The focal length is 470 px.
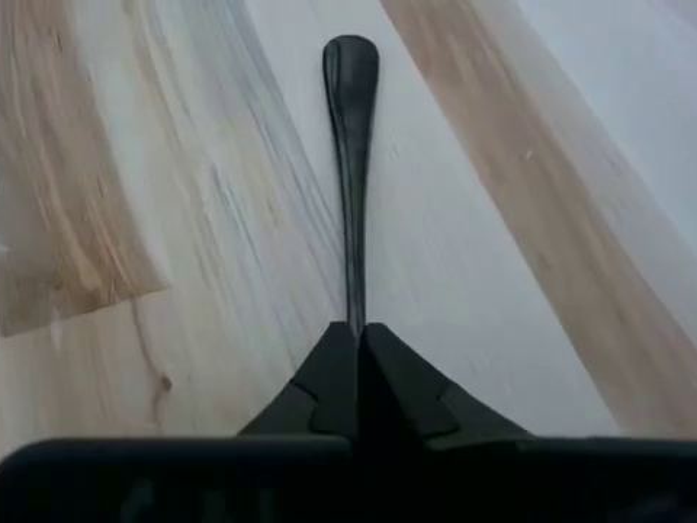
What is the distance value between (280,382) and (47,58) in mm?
121

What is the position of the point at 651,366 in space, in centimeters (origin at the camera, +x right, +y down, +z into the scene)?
(7.2, 2.5, 11.9)

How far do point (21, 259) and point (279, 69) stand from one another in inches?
3.54

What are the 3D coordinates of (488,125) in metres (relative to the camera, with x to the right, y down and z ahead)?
(0.040, -0.040, 0.142)

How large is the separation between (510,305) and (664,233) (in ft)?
0.162

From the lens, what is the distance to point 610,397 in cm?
11.5

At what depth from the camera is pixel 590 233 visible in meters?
0.131

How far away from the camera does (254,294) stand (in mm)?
116

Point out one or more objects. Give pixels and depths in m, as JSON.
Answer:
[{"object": "slim all-black fork", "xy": [349, 160], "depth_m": 0.131}]

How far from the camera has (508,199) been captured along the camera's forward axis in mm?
133

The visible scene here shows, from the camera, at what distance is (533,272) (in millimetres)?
125

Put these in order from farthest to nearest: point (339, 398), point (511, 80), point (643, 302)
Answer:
point (511, 80), point (643, 302), point (339, 398)

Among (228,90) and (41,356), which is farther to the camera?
(228,90)

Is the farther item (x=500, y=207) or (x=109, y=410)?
(x=500, y=207)

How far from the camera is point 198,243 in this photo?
120mm

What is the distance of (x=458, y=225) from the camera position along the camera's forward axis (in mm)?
128

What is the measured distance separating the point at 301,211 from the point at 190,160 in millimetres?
35

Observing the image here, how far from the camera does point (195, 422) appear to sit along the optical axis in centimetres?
10.3
